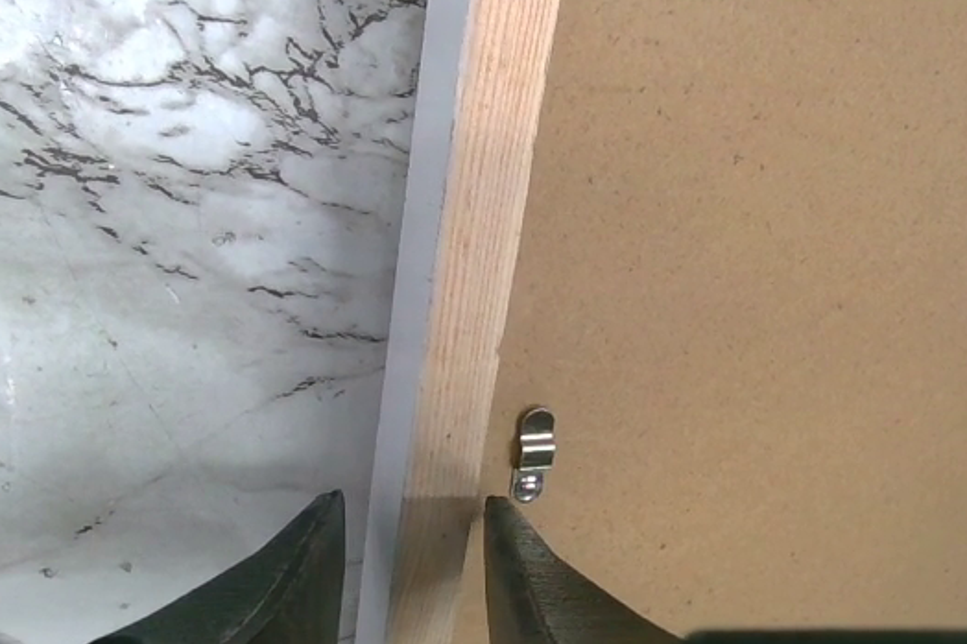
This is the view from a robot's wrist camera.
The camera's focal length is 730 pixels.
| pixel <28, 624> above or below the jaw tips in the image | below |
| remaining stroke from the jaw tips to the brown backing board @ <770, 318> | 4.1 cm |
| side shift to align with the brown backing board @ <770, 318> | right by 8.0 cm |
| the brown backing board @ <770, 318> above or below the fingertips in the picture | above |
